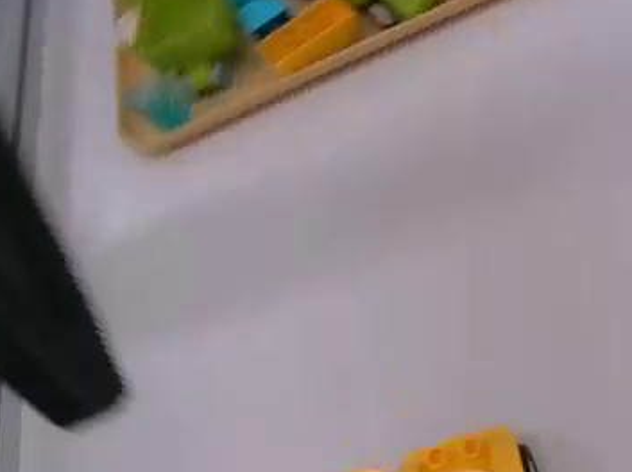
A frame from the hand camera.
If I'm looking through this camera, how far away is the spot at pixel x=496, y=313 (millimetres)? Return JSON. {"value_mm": 340}
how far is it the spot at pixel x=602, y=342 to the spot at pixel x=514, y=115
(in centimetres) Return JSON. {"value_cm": 15.3}
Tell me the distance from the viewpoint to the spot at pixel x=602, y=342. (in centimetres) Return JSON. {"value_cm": 30.9}
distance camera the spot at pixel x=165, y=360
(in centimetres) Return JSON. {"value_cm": 41.3}
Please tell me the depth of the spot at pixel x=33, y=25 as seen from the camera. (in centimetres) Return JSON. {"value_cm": 67.2}
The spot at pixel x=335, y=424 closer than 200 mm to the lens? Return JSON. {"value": false}
